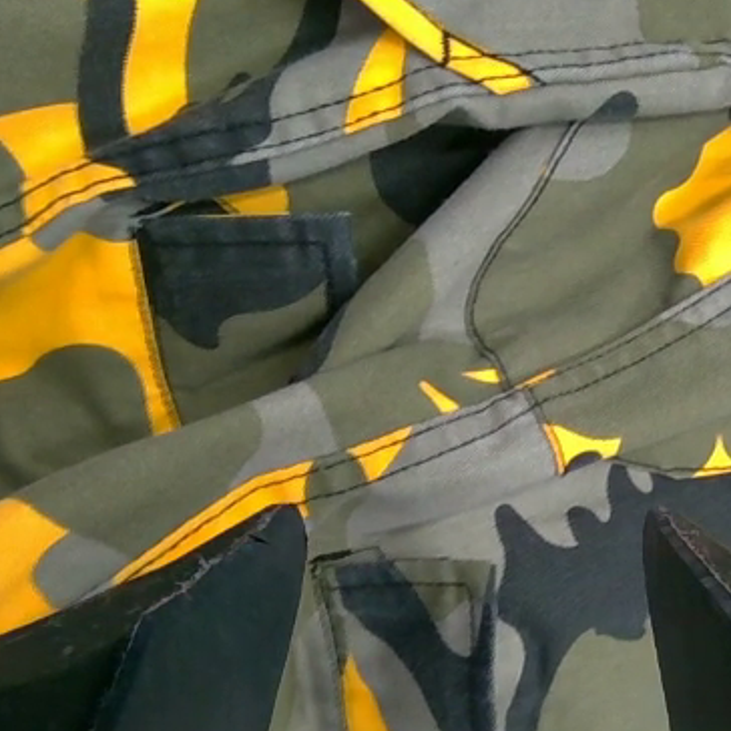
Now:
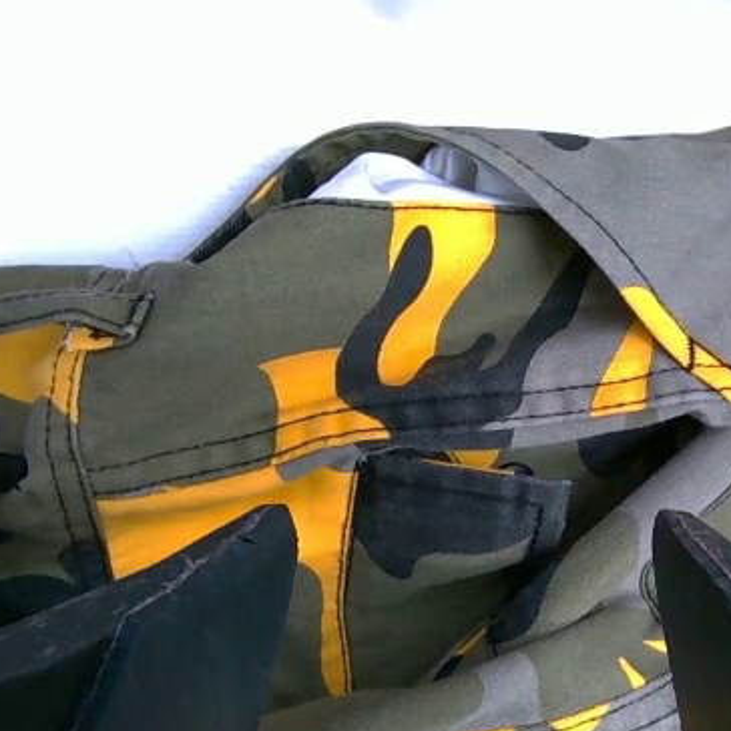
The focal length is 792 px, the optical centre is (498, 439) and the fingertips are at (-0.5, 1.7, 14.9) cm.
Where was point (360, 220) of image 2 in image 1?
out of view
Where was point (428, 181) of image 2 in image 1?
out of view
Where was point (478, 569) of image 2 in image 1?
[284, 326]
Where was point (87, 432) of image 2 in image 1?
out of view
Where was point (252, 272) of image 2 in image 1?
out of view
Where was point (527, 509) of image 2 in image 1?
[310, 249]
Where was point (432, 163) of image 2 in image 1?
out of view
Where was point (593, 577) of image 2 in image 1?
[383, 306]
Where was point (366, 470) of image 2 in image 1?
[143, 238]
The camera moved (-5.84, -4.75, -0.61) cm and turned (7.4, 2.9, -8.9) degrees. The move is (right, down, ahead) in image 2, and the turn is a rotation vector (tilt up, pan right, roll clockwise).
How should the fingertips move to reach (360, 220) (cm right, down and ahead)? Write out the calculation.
In image 1: out of view, so can't triangulate
Depth: about 17.1 cm
Right of the camera = (x - centre x) * depth / focal length = (360 - 498) * 17.1 / 792 = -3.0 cm
Down from the camera = (y - centre y) * depth / focal length = (220 - 439) * 17.1 / 792 = -4.7 cm
Offset = (right, down, depth) - fingertips = (-3.0, -4.7, 17.1) - (-0.5, 1.7, 14.9) = (-2.5, -6.4, 2.2) cm
Between the fingers? no
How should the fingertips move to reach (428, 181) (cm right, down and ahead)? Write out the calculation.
In image 1: out of view, so can't triangulate
Depth: about 18.2 cm
Right of the camera = (x - centre x) * depth / focal length = (428 - 498) * 18.2 / 792 = -1.6 cm
Down from the camera = (y - centre y) * depth / focal length = (181 - 439) * 18.2 / 792 = -5.9 cm
Offset = (right, down, depth) - fingertips = (-1.6, -5.9, 18.2) - (-0.5, 1.7, 14.9) = (-1.1, -7.6, 3.3) cm
Between the fingers? no
